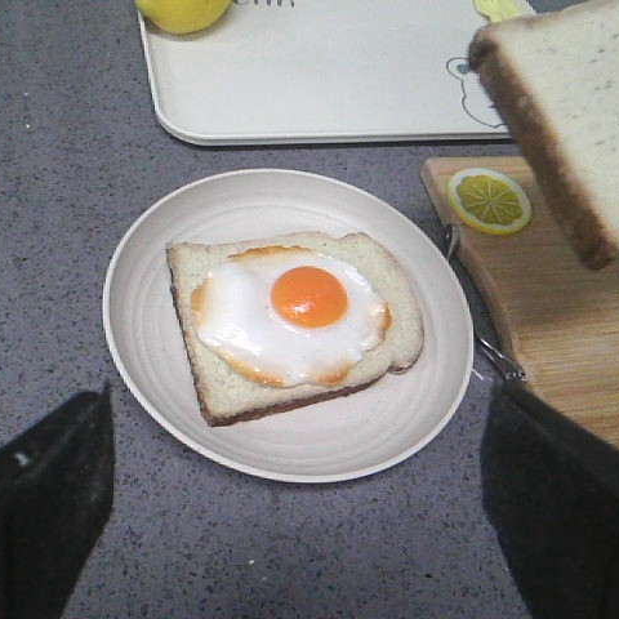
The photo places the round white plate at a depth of 320 millimetres.
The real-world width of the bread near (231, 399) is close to 133 millimetres.
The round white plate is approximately 194 millimetres in width.
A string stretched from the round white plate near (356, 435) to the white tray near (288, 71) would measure 305 millimetres.
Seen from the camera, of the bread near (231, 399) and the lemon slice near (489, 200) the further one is the lemon slice.
